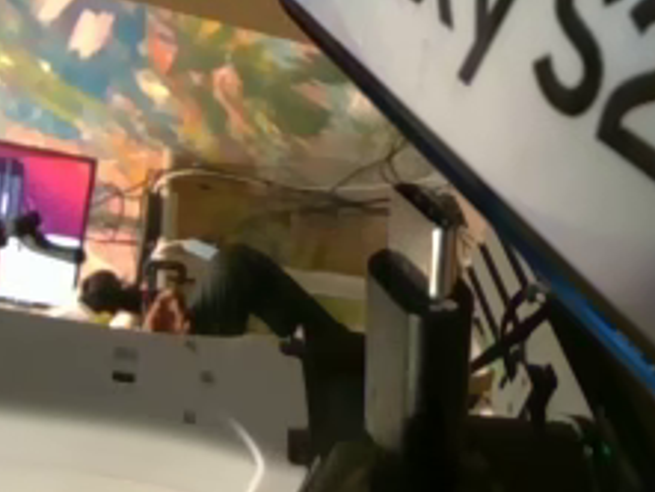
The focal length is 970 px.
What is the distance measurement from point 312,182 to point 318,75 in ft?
0.998

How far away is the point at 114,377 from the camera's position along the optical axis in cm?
34.8

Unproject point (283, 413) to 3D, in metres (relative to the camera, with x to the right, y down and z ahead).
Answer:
(-0.015, 0.060, 0.361)

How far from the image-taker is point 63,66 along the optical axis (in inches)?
97.54

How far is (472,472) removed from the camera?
86 millimetres

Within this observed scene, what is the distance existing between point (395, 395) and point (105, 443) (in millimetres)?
260

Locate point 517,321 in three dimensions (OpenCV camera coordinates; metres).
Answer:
(0.099, 0.039, 0.499)

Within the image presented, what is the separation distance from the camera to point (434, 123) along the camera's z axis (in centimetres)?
6.5

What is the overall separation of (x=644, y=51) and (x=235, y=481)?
320 millimetres

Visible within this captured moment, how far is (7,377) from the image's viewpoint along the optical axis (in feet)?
1.088

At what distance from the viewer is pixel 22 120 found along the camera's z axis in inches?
99.90

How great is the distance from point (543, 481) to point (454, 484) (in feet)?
1.087

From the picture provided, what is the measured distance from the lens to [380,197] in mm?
2640

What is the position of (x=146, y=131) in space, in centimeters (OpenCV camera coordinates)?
(-46.8, -30.5, 257.4)

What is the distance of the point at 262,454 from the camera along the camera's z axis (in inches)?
13.67

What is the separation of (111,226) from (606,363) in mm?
2172

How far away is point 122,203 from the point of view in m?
2.507

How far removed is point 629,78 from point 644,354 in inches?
0.55
